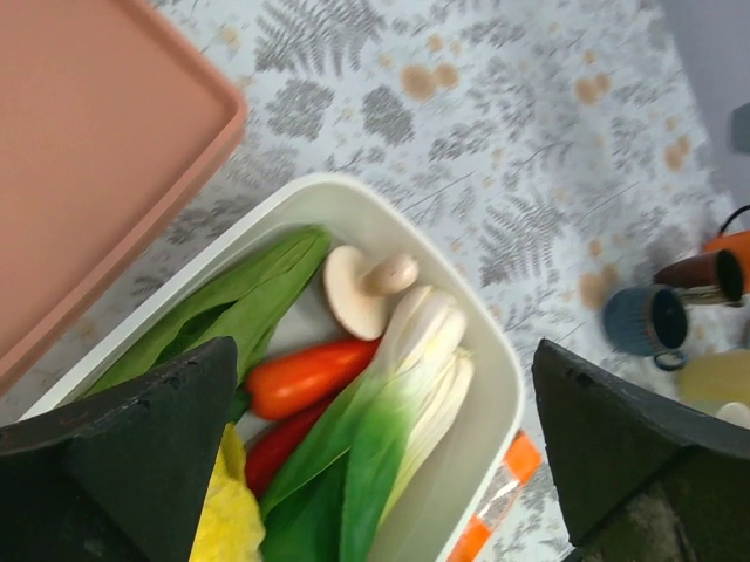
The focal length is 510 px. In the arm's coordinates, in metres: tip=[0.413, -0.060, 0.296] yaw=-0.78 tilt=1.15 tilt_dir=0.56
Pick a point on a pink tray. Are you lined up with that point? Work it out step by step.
Pink tray: pixel (66, 116)
Spot straight below the gripper: (222, 377)
Gap right in the image: about -0.124 m
Gap up in the image: about 0.180 m
Image right, in the arm's axes = (cos(yaw), sin(yaw)) = (cos(-0.78), sin(-0.78)) = (0.711, -0.703)
Image up, in the arm's axes = (-sin(yaw), cos(yaw)) = (0.703, 0.711)
Move = gap right * image right + gap up * image up = -0.124 * (0.711, -0.703) + 0.180 * (0.703, 0.711) = (0.038, 0.215) m
New position = tip + move = (0.413, -0.060) + (0.038, 0.215) = (0.451, 0.155) m
Distance to move = sqrt(0.038^2 + 0.215^2) = 0.218 m
Lined up (within 0.02 m)? 0.218 >= 0.02, so no
